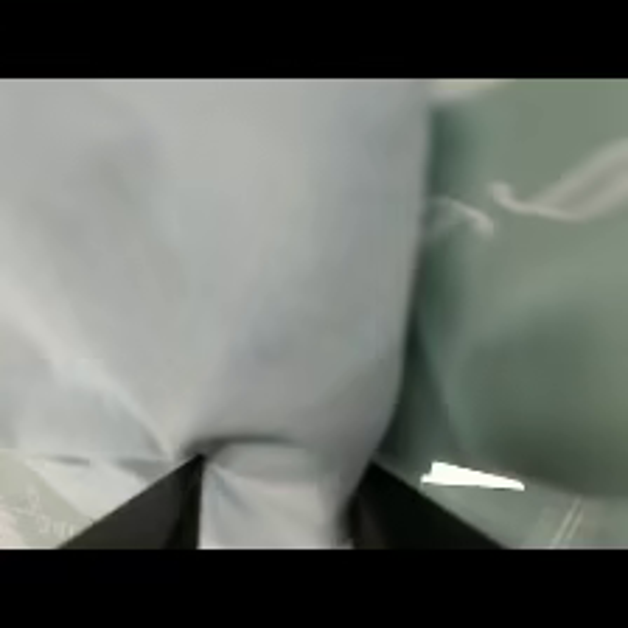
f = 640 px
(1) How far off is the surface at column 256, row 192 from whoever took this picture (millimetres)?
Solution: 148 millimetres or so.
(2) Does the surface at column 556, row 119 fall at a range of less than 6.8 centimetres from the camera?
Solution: No.
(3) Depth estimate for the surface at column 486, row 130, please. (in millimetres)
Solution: Maybe 110 millimetres.
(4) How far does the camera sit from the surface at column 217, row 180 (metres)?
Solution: Maybe 0.155 metres.
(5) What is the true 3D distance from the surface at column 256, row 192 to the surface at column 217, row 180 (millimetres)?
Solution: approx 12 millimetres
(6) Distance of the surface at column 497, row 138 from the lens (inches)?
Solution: About 4.3 inches from the camera.
